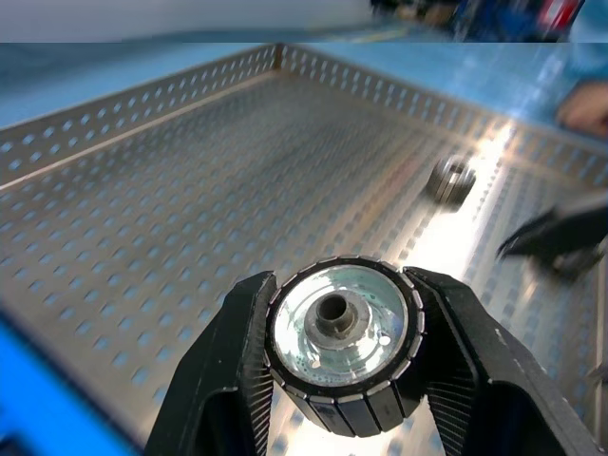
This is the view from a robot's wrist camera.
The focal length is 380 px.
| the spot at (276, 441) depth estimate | 171 millimeters |
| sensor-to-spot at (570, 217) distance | 169 millimeters |
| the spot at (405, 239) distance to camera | 285 millimeters |
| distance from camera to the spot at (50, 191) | 271 millimeters |
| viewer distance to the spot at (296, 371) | 79 millimeters |
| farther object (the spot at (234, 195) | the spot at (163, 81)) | the spot at (163, 81) |
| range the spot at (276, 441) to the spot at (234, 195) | 182 millimeters |
